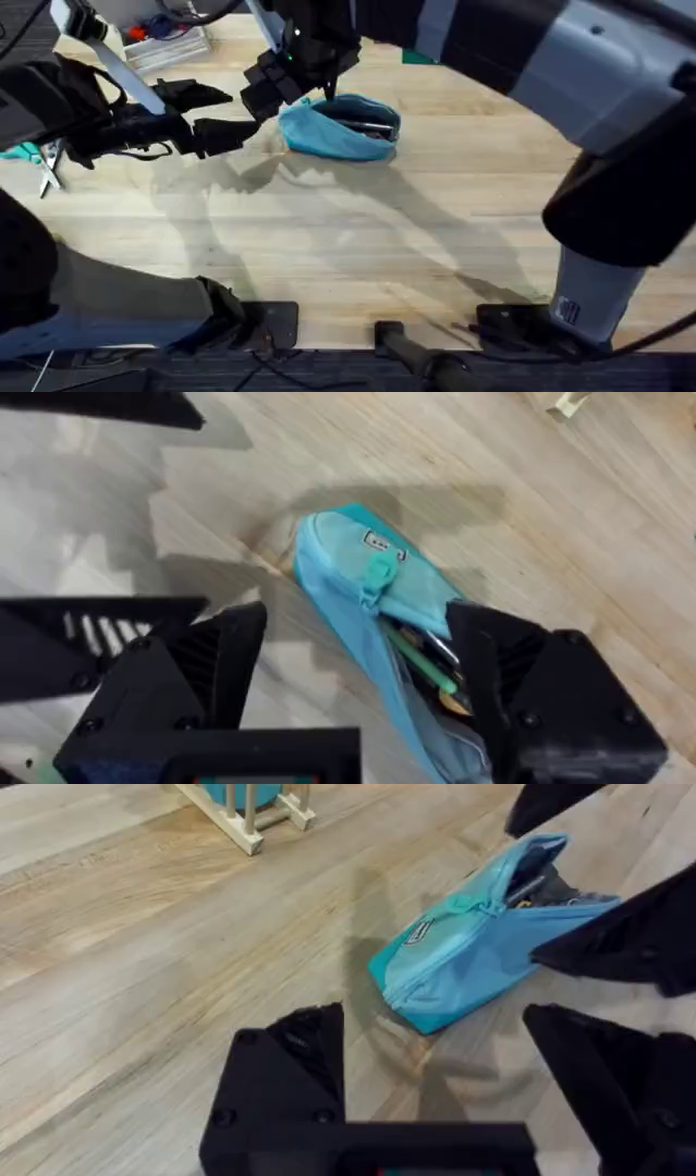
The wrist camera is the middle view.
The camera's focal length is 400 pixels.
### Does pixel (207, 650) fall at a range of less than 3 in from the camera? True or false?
False

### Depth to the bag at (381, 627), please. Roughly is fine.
24 cm

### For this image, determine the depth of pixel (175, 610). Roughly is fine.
20 cm

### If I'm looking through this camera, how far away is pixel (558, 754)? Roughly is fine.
10 cm

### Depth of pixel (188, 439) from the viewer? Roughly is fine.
31 cm

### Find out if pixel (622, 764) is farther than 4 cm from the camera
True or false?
True

